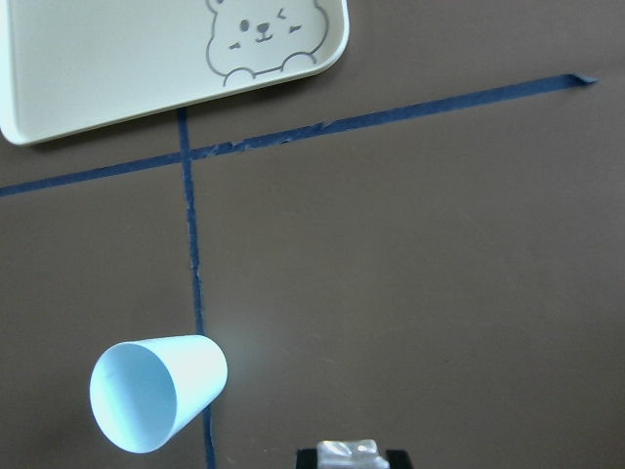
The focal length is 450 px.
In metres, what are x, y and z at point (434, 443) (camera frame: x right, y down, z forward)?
(0.081, 0.141, 0.304)

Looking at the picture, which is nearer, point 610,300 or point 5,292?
point 610,300

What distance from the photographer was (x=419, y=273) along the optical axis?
313 millimetres

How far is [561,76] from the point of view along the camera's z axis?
28.8 centimetres

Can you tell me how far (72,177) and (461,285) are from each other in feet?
1.196

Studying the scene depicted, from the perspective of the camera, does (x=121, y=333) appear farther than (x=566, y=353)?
Yes

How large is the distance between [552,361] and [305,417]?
175 millimetres

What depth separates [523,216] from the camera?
0.957 feet

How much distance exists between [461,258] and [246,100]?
20.9cm

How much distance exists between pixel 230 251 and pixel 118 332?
135mm

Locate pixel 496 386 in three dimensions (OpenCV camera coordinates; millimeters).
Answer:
(119, 100, 293)

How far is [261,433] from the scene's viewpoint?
348mm

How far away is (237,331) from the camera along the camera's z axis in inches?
14.18

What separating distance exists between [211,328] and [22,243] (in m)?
0.233

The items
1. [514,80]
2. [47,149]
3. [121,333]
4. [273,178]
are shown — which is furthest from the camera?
[47,149]

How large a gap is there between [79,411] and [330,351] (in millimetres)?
254

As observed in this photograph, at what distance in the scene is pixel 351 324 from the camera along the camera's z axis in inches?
12.92

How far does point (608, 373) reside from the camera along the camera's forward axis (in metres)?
0.271

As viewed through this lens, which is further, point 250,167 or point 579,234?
point 250,167

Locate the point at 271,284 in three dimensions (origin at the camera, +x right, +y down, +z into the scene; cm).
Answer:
(-3.3, 4.0, 35.2)

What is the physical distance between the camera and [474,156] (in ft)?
0.999

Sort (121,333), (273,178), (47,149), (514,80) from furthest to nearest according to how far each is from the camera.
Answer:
1. (47,149)
2. (121,333)
3. (273,178)
4. (514,80)

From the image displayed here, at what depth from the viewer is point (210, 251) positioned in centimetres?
37.3
